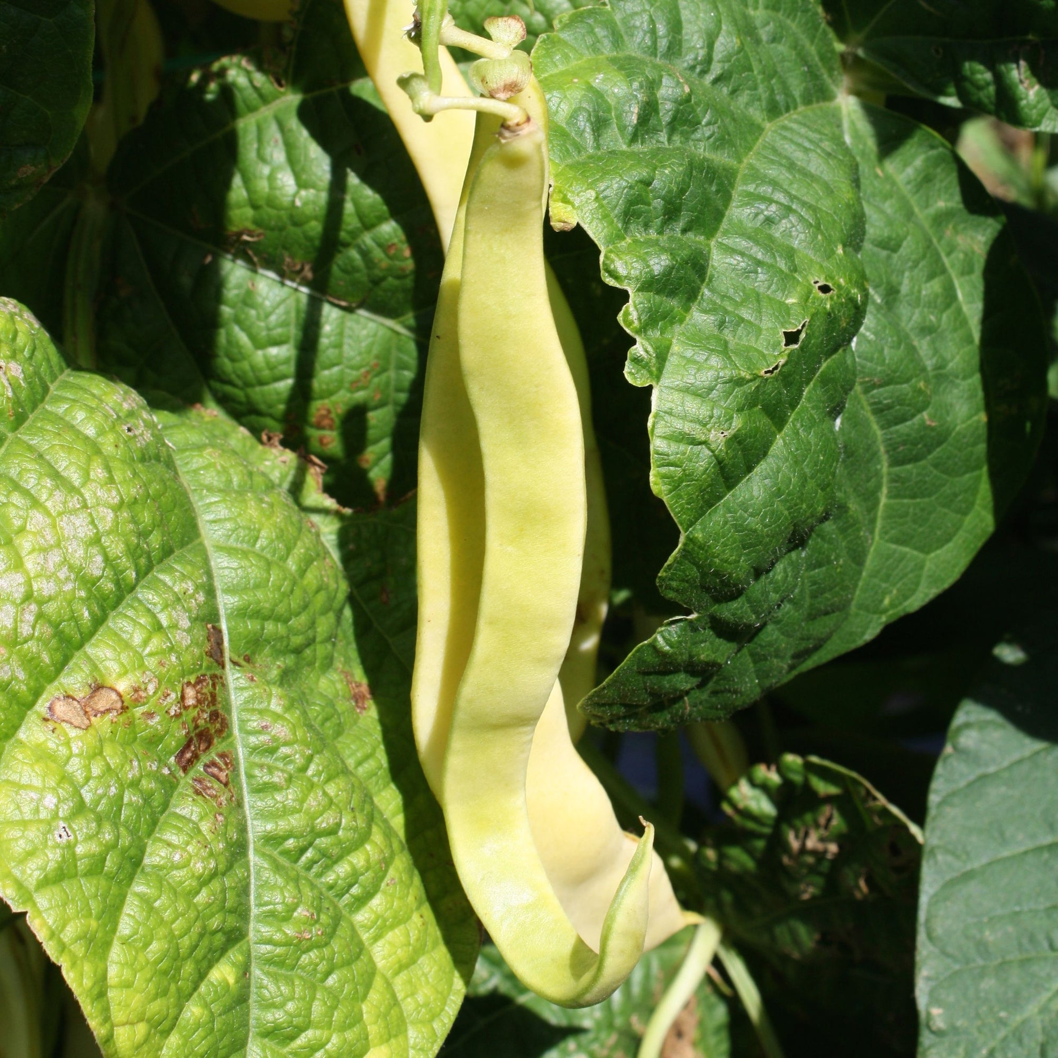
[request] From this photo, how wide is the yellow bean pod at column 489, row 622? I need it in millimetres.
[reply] roughly 23 millimetres
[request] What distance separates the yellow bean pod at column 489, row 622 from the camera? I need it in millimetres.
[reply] Somewhere near 232 millimetres.
